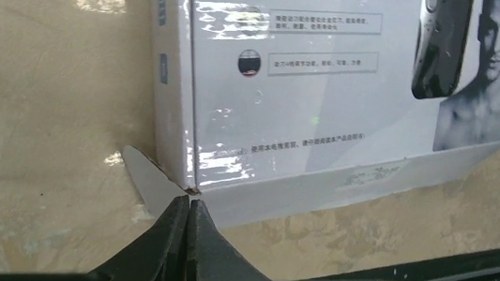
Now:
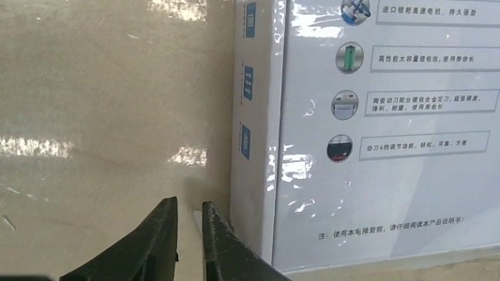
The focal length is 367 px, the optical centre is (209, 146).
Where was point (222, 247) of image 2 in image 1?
on the gripper
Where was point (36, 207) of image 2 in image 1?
out of view
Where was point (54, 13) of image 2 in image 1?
out of view
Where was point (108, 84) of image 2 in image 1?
out of view
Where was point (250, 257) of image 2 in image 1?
on the gripper
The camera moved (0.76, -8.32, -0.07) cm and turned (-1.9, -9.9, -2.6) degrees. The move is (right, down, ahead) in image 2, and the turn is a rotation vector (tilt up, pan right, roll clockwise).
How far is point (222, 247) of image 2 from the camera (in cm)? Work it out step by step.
Same point in image 1: it moves with the camera, so can't triangulate
Depth ≈ 9.7 cm
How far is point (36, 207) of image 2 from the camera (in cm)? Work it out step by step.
Same point in image 1: out of view, so can't triangulate
Depth ≈ 20.4 cm
